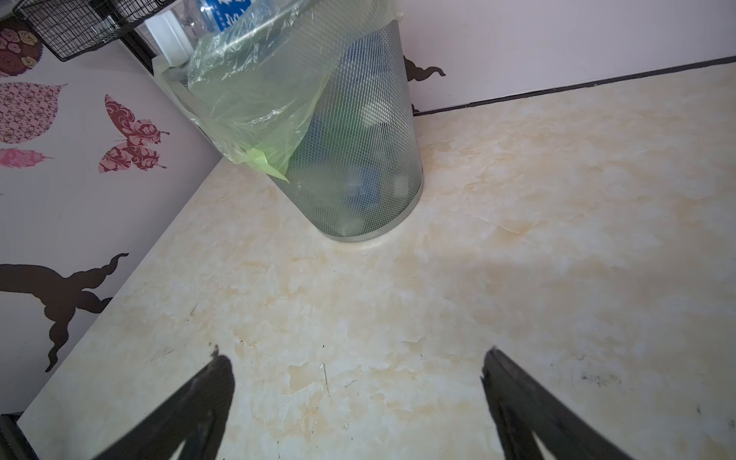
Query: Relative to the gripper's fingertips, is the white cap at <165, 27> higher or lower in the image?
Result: higher
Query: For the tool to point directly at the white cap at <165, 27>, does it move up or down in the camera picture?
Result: up
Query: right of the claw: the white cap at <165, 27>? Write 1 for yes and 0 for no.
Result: 0
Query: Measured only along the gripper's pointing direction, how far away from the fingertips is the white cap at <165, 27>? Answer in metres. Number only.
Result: 0.189
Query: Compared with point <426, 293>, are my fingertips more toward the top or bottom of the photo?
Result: bottom
